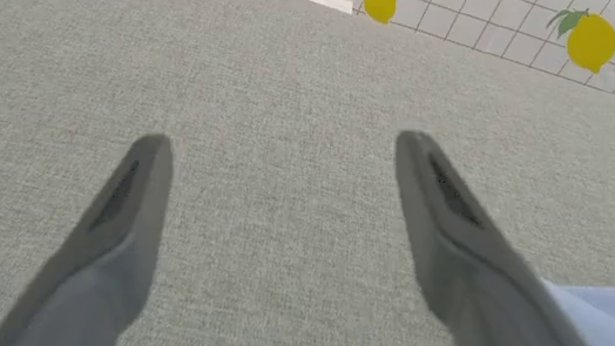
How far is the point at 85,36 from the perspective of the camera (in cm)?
27.9

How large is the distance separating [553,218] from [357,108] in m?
0.103

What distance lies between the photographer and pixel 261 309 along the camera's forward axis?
0.196 metres

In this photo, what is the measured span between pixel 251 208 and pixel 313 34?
0.489ft

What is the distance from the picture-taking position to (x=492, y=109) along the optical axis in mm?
335

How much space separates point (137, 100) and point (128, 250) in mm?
181

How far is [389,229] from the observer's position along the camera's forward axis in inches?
9.45

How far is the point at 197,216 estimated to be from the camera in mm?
216

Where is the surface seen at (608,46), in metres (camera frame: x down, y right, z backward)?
(-0.186, 0.435, -0.862)

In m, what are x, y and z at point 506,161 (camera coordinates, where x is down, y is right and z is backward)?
(-0.007, 0.098, -0.299)

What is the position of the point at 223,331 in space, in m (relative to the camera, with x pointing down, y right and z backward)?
(0.049, -0.027, -0.186)

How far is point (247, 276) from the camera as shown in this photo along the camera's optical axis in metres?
0.204

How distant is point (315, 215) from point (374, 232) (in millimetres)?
25

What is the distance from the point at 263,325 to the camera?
19.2cm

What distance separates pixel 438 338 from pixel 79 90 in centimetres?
17.7

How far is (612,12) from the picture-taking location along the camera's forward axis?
82.7 cm

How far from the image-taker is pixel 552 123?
345mm
